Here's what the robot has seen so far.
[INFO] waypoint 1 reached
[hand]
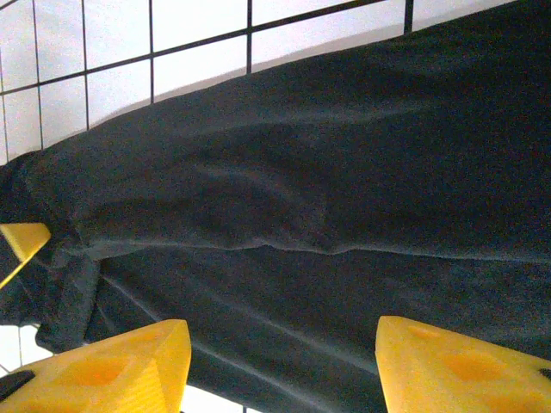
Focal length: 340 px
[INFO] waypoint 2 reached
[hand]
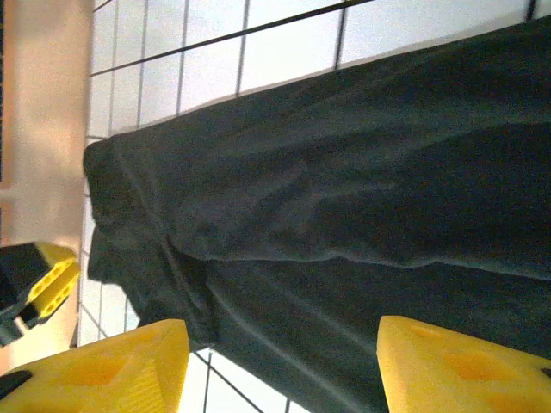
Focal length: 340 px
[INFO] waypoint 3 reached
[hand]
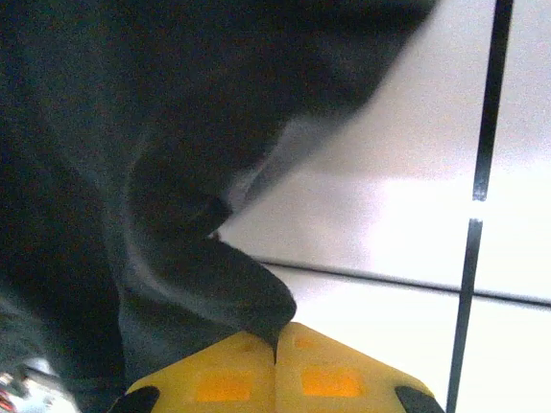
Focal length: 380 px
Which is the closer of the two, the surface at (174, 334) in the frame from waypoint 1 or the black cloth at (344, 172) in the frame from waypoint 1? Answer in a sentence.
In the comparison between the surface at (174, 334) in the frame from waypoint 1 and the black cloth at (344, 172) in the frame from waypoint 1, the closer to the camera is the surface at (174, 334) in the frame from waypoint 1.

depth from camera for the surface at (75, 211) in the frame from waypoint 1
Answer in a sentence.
The depth of the surface at (75, 211) in the frame from waypoint 1 is 31.3 centimetres.

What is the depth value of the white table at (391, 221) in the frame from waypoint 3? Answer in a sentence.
The image puts the white table at (391, 221) in the frame from waypoint 3 at a depth of 13.4 centimetres.

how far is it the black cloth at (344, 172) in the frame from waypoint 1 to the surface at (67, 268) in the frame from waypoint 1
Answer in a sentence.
The estimated distance from the surface at (67, 268) in the frame from waypoint 1 to the black cloth at (344, 172) in the frame from waypoint 1 is 29.2 centimetres.

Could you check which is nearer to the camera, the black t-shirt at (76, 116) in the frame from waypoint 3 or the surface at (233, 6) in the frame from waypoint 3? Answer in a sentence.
Between the surface at (233, 6) in the frame from waypoint 3 and the black t-shirt at (76, 116) in the frame from waypoint 3, the nearer to the camera turns out to be the surface at (233, 6) in the frame from waypoint 3.

